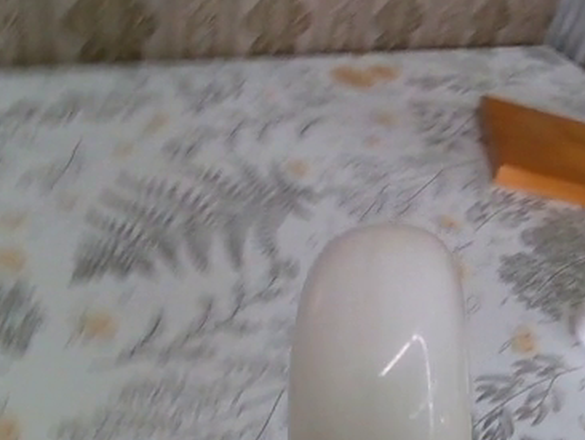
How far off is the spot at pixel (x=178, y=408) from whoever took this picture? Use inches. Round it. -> Depth: 10 inches.
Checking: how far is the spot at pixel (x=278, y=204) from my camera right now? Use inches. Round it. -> That's 15 inches.
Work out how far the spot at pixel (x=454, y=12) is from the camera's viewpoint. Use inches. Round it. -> I'd say 26 inches.
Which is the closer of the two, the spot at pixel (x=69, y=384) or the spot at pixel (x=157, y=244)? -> The spot at pixel (x=69, y=384) sits closer.
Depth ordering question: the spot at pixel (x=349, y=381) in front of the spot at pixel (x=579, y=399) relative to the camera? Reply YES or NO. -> YES
